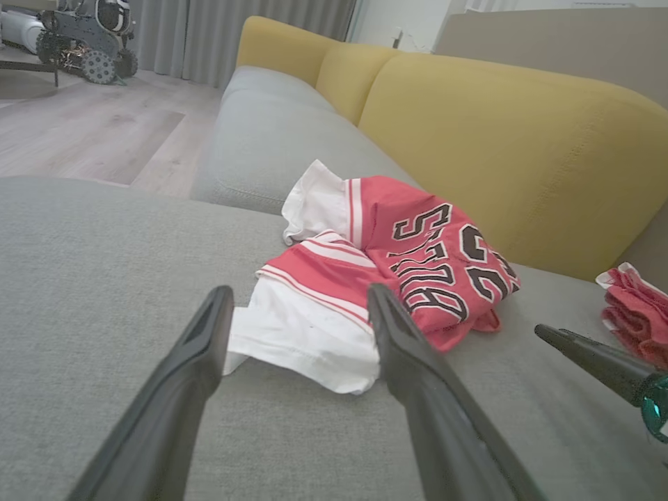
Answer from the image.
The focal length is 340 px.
**Question:** depth of the spot at pixel x=149, y=149
[A] 75.5 cm
[B] 144.1 cm
[C] 39.6 cm
**Answer:** [B]

**Question:** The garment at x=409, y=257 — depth?
[A] 35.1 cm
[B] 58.0 cm
**Answer:** [A]

**Question:** Which would the camera see as farther away: the spot at pixel x=179, y=477 or the yellow backrest at x=513, y=139?
[A] the yellow backrest at x=513, y=139
[B] the spot at pixel x=179, y=477
**Answer:** [A]

**Question:** Straight-line distance, the spot at pixel x=149, y=149 to the yellow backrest at x=513, y=139?
[A] 227.1 cm
[B] 139.1 cm
[C] 85.2 cm
[D] 52.2 cm
**Answer:** [B]

**Question:** Is it the case that the spot at pixel x=664, y=351 lies farther from the camera than the spot at pixel x=7, y=101?
[A] Yes
[B] No
**Answer:** [B]

**Question:** Say which is nearer to the lens: the spot at pixel x=609, y=250 or the spot at pixel x=352, y=364.
[A] the spot at pixel x=352, y=364
[B] the spot at pixel x=609, y=250
**Answer:** [A]

**Question:** What depth does the camera see the spot at pixel x=46, y=113 at?
[A] 76.8 cm
[B] 143.7 cm
**Answer:** [B]

